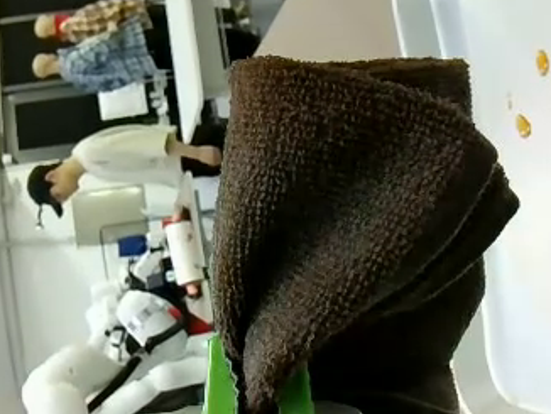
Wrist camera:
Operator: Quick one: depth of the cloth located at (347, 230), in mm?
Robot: 123 millimeters
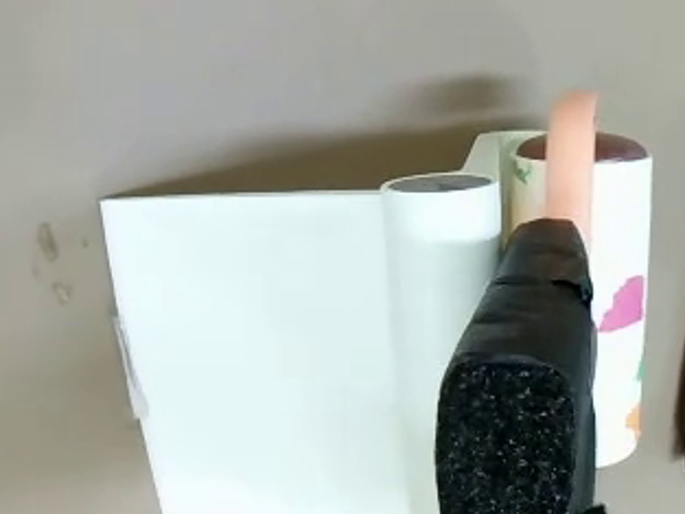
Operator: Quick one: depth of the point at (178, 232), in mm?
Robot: 206 millimeters
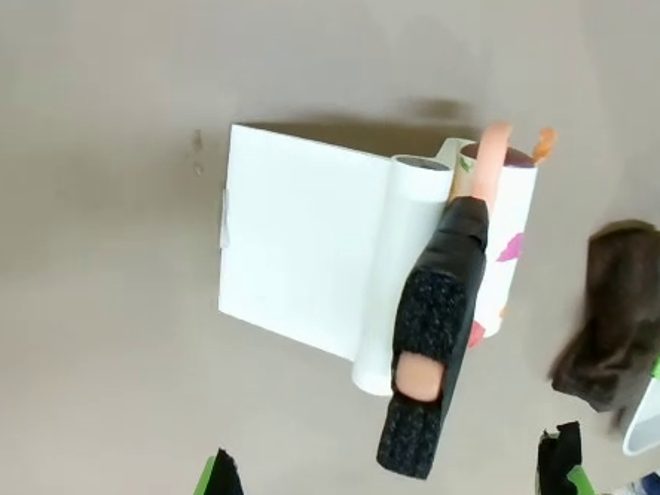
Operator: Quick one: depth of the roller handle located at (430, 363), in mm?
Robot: 161 millimeters
